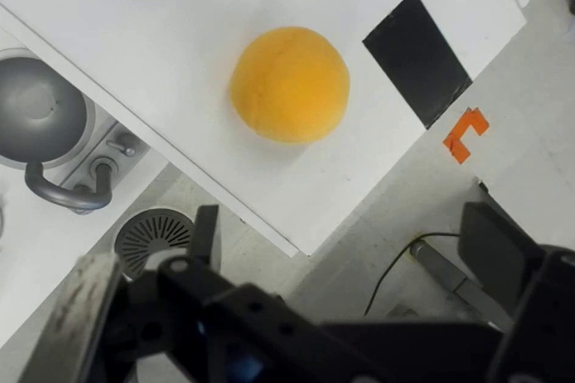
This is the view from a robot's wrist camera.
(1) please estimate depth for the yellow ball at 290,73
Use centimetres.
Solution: 23.2 cm
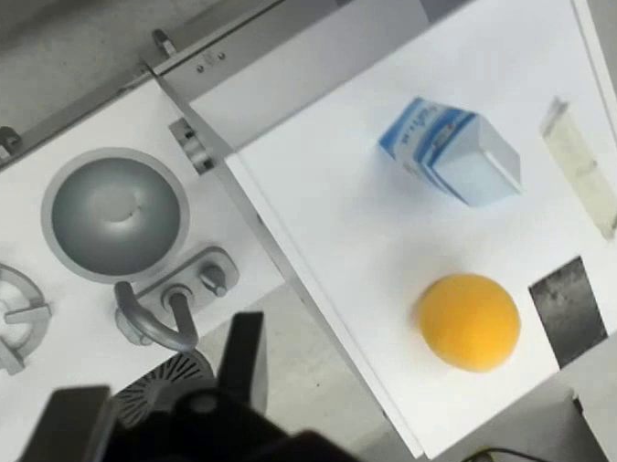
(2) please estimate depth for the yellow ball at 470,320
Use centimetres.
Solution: 44.2 cm
